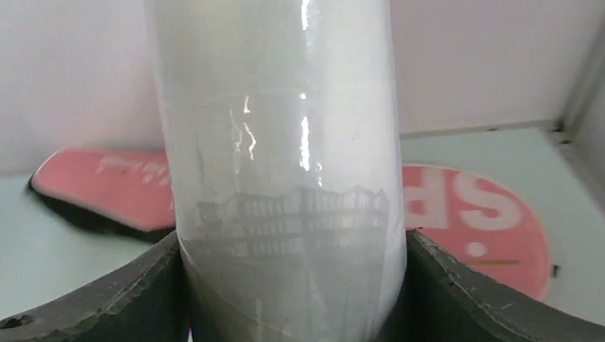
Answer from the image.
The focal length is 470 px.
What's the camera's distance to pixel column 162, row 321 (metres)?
about 0.104m
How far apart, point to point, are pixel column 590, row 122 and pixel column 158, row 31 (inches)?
about 31.6in
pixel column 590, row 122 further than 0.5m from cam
yes
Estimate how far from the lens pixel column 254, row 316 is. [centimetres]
about 9.8cm
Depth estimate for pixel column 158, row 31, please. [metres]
about 0.101m
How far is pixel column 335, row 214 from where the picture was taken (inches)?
about 3.9in
